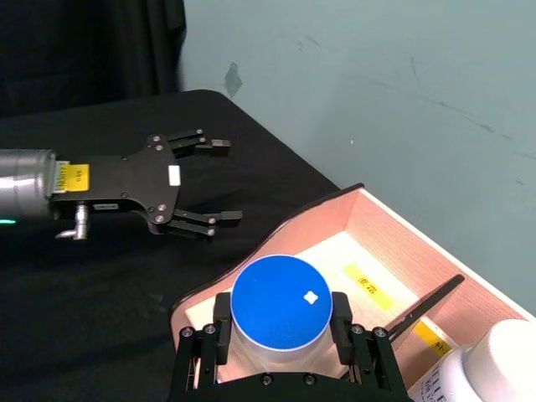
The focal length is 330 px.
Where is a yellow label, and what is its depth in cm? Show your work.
Location: (353, 270)
Edge pixels: (347, 265), (390, 308)
Size in pixels = √((390 - 347)² + (308 - 265)²) = 61 px
True size ≈ 4.9 cm
Depth = focal length · true size / size in pixels = 330 · 4.9 / 61 = 26.5 cm
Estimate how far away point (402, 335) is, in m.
0.209
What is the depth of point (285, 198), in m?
0.496
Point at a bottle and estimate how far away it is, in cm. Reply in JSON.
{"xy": [492, 370], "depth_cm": 13.4}
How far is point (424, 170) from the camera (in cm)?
40.3
